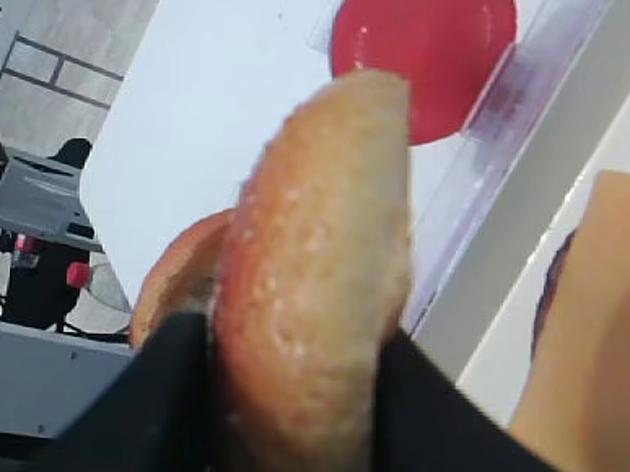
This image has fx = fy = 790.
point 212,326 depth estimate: 10.8 centimeters
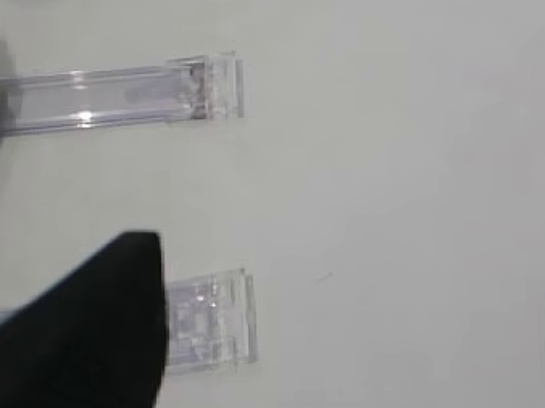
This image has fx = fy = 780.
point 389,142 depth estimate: 38.8 centimeters
